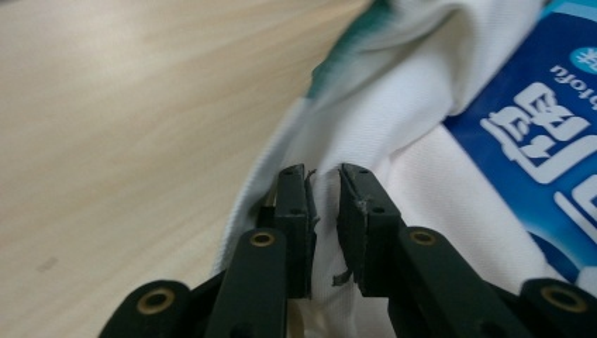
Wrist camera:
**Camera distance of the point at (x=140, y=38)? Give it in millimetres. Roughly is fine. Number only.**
223

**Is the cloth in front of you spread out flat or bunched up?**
Bunched up

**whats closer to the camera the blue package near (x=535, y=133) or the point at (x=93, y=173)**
blue package near (x=535, y=133)

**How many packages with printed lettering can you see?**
One

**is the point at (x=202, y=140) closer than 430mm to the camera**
yep

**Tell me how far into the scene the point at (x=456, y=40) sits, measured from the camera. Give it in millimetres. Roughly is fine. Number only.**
115

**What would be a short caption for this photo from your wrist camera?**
Black gripper pinching white cloth

